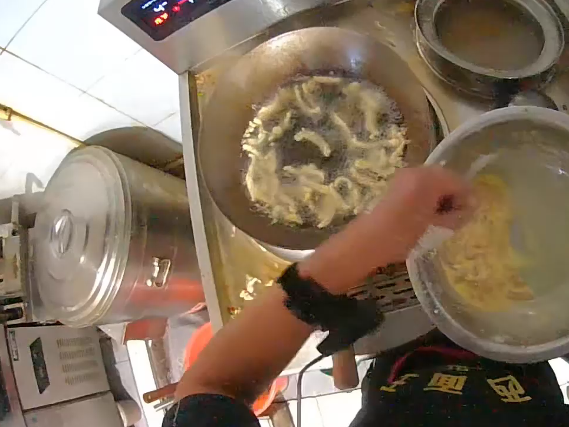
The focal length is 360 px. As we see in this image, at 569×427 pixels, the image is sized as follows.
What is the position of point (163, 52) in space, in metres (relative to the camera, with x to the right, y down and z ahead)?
(-0.293, -0.381, 0.759)

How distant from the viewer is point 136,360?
60.80 inches

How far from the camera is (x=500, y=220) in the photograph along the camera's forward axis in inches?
17.68

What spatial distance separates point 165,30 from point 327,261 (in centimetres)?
68.3

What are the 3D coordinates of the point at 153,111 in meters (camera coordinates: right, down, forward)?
(-0.465, -0.364, 1.181)

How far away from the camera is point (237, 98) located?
0.73 metres

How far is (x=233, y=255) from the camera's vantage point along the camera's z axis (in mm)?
739

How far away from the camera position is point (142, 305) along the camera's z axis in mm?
1050

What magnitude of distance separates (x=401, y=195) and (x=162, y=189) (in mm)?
797

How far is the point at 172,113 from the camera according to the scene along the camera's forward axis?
1187 millimetres

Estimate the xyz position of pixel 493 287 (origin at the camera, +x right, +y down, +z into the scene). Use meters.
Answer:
(0.278, 0.095, 0.420)

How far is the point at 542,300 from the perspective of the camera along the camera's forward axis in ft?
1.22

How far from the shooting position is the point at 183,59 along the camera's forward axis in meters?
0.81

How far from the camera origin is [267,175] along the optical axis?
0.65 meters
